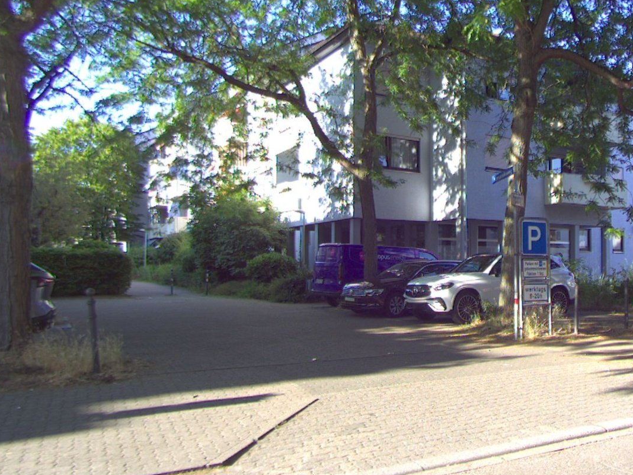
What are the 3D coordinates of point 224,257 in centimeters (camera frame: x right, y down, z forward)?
(-446, 94, 3023)

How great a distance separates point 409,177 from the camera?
76.3ft

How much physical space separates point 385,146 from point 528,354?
1554cm

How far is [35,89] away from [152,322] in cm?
621

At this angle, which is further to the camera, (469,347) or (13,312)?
(469,347)

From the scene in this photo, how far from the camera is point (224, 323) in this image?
13.3 meters

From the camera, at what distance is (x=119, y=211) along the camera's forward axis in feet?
186

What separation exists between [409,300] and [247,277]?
43.5ft

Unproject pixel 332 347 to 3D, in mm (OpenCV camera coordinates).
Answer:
(285, 1706, 9492)

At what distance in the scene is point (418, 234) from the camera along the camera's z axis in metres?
28.4

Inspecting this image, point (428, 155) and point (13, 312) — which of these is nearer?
point (13, 312)

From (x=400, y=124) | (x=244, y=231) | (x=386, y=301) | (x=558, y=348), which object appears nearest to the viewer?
(x=558, y=348)

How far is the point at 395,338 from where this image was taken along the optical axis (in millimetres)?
10392

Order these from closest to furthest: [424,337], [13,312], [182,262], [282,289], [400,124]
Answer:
1. [13,312]
2. [424,337]
3. [282,289]
4. [400,124]
5. [182,262]

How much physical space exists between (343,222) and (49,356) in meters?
20.0

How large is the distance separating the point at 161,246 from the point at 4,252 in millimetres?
35168

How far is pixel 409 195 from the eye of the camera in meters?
23.2

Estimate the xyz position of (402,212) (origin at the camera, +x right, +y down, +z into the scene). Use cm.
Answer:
(343, -98, 2300)

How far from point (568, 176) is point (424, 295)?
13218 mm

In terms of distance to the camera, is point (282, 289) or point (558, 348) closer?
point (558, 348)

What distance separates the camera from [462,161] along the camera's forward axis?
21.7 metres

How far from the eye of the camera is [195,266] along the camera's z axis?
3104 centimetres

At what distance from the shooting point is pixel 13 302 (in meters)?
8.36
